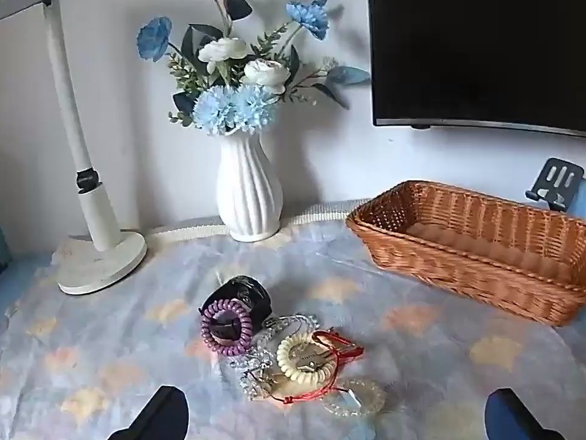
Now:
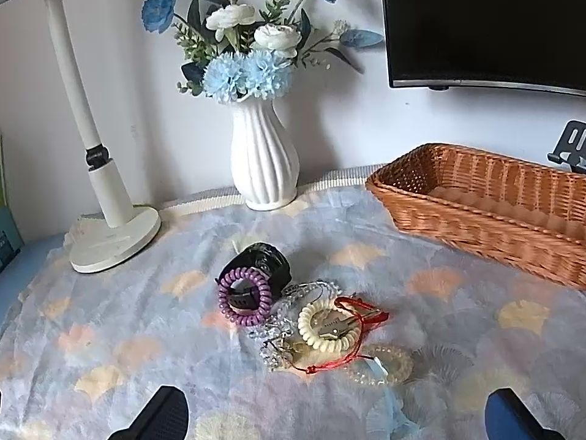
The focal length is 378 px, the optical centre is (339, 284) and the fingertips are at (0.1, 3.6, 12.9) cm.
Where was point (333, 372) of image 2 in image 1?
[309, 403]
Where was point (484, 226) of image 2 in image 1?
[459, 265]
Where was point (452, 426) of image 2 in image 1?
out of view
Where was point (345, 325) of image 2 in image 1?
[322, 358]
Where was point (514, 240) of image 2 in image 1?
[488, 278]
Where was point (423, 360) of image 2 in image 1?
[395, 393]
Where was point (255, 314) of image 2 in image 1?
[236, 344]
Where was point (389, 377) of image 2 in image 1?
[362, 409]
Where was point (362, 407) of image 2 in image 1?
[336, 437]
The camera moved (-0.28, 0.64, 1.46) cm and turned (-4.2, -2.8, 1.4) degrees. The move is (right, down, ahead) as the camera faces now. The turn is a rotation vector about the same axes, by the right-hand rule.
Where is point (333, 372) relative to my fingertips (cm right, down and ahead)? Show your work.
Match in image 1: (309, 403)
Lens distortion: small
Corrected for the turn = (309, 403) rotated by (4.2, 2.8, -1.4) degrees = (330, 373)
Shift in x = 330 - 333 = -3 px, too small to triangulate
Estimated depth ≈ 28.5 cm
Right of the camera ≈ -0.5 cm
Down from the camera ≈ 6.8 cm
From the fingertips = (right, down, depth) - fingertips = (-0.5, 6.8, 28.5) - (0.1, 3.6, 12.9) = (-0.6, 3.2, 15.6) cm
Between the fingers? no
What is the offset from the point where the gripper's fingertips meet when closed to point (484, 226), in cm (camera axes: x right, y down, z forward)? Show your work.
Match in image 1: (459, 265)
Lens distortion: small
Corrected for the turn = (459, 265) rotated by (4.2, 2.8, -1.4) degrees = (480, 233)
Shift in y = 233 - 226 = 7 px, too small to triangulate
Estimated depth ≈ 32.9 cm
Right of the camera ≈ 13.4 cm
Down from the camera ≈ -5.3 cm
From the fingertips = (right, down, depth) - fingertips = (13.4, -5.3, 32.9) - (0.1, 3.6, 12.9) = (13.3, -8.9, 20.0) cm
Between the fingers? no
